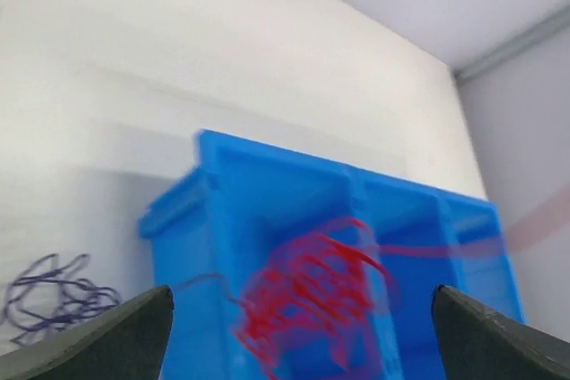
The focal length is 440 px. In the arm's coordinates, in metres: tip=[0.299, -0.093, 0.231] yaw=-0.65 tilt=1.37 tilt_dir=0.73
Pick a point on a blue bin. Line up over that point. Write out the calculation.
Blue bin: pixel (252, 196)
Spot straight below the gripper: (80, 363)
Error right in the picture ≈ 0.094 m
Error up in the picture ≈ 0.144 m
Picture right, in the arm's axes = (cos(yaw), sin(yaw)) = (cos(-0.65), sin(-0.65)) = (0.796, -0.605)
Picture up, in the arm's axes = (-sin(yaw), cos(yaw)) = (0.605, 0.796)
Move = error right · picture right + error up · picture up = 0.094 · (0.796, -0.605) + 0.144 · (0.605, 0.796) = (0.162, 0.058) m
Target = tip + move = (0.299, -0.093) + (0.162, 0.058) = (0.461, -0.035) m
Length of the move = √(0.162² + 0.058²) = 0.172 m
Lined up to begin with (within 0.02 m)? 0.172 ≥ 0.02, so no
